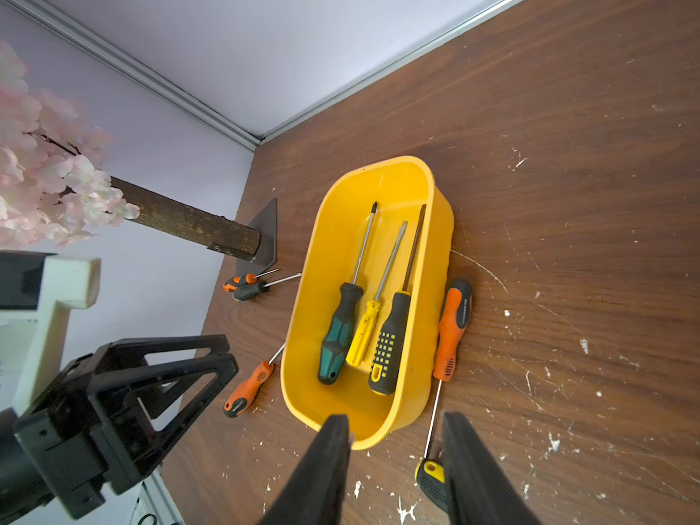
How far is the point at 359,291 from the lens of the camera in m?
0.353

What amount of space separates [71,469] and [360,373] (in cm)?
22.3

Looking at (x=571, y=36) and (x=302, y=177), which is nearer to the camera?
(x=571, y=36)

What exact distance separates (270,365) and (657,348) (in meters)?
0.442

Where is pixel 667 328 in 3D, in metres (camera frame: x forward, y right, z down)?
(0.166, 0.203, 0.040)

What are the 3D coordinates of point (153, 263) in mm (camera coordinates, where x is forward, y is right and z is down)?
(696, -425, 3)

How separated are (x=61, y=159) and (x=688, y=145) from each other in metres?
0.616

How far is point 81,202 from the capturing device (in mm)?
413

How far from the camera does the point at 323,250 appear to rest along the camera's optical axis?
0.371 metres

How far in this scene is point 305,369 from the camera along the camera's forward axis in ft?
1.112

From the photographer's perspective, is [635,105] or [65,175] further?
[65,175]

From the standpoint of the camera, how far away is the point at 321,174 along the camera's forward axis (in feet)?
1.754

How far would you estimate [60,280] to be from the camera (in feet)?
0.654

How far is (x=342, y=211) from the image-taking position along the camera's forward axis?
1.241 ft

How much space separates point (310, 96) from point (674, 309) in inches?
24.33

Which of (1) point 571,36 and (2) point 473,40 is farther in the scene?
(2) point 473,40

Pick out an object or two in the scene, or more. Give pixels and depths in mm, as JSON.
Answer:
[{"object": "orange-handled screwdriver", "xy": [453, 326], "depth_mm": 247}]

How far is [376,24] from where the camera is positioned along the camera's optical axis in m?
0.421
